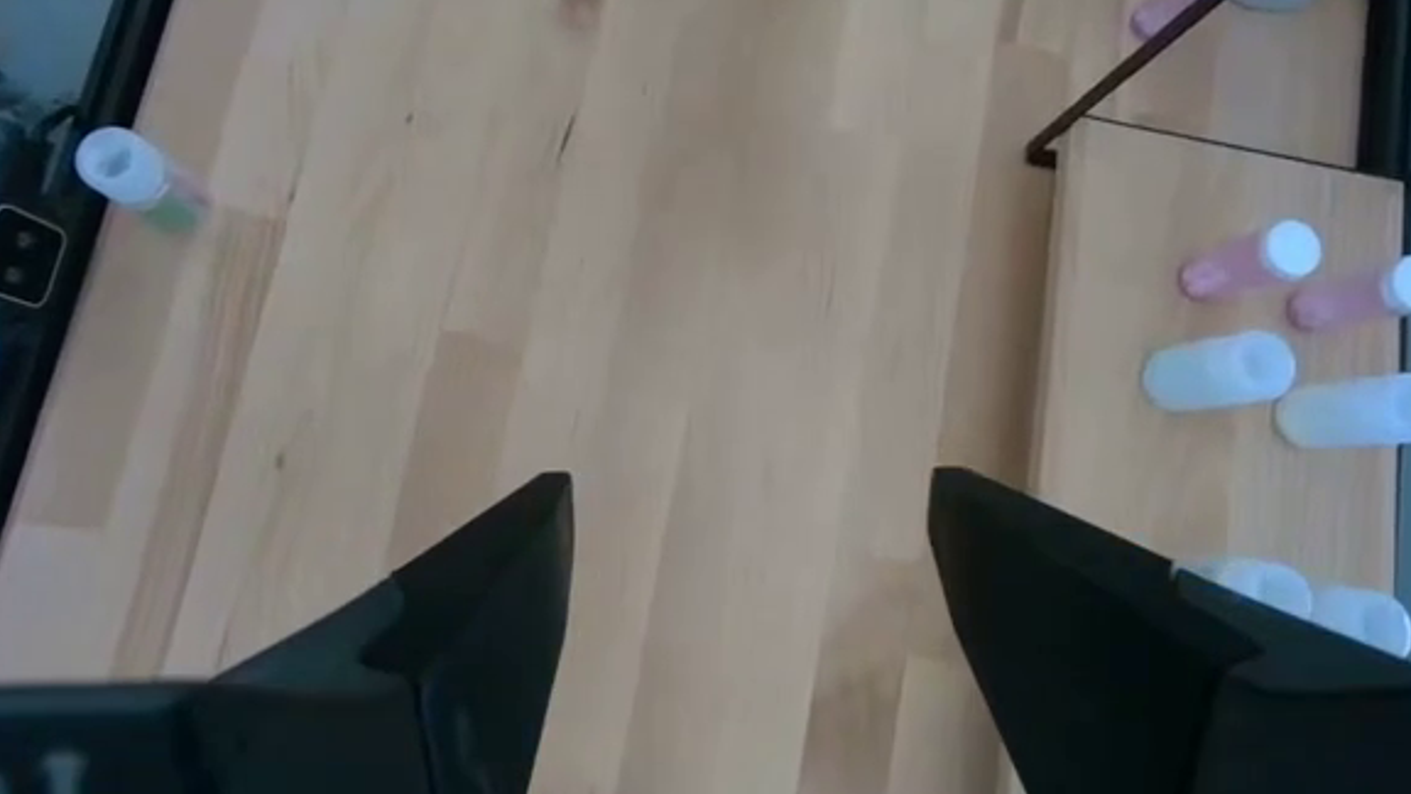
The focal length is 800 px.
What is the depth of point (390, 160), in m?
0.446
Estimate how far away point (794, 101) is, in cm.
47.1
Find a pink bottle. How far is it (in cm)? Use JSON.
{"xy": [1270, 258], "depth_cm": 36.4}
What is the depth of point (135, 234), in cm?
43.0
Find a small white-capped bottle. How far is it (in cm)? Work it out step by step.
Position in the image: (1221, 371)
Edges: (1213, 340), (1224, 405)
Apparent size = √((1224 - 1213)² + (405 - 340)²) = 66 px
True size ≈ 3.1 cm
Distance = focal length · true size / apparent size = 800 · 3.1 / 66 = 37.6 cm
